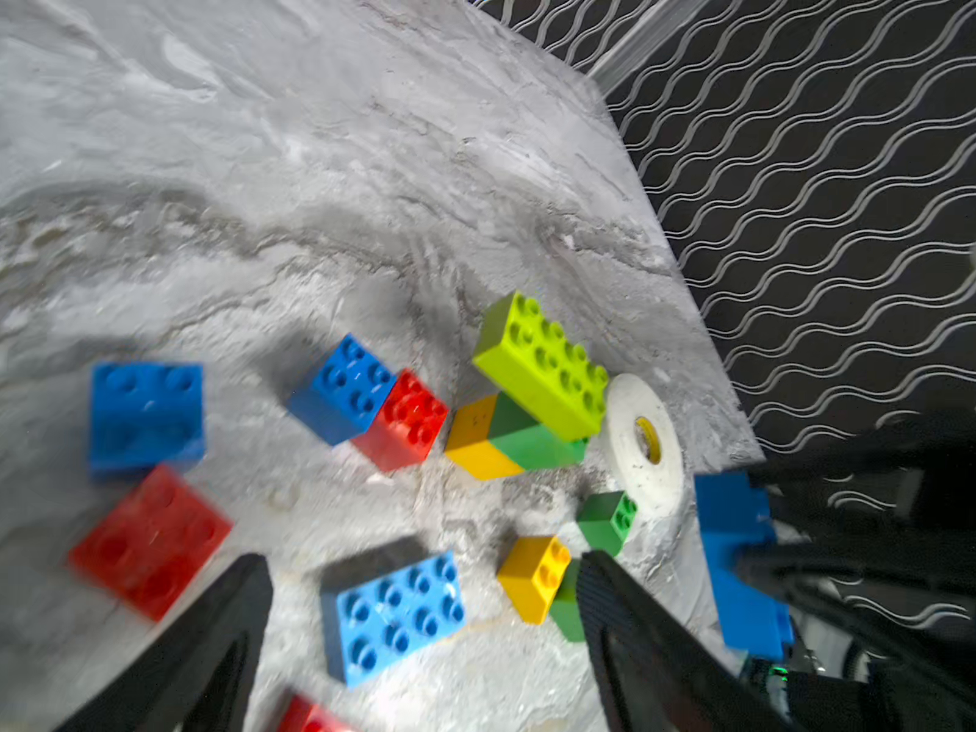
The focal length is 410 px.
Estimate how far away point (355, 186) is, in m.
0.279
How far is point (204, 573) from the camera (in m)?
0.160
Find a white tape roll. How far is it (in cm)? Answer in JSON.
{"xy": [643, 444], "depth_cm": 38.8}
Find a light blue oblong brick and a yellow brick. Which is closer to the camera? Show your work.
Light blue oblong brick: pixel (396, 614), depth ≈ 18.0 cm
Yellow brick: pixel (476, 438), depth ≈ 23.1 cm
Depths: 18.0 < 23.1
Closer to the camera: light blue oblong brick
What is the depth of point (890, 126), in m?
0.483
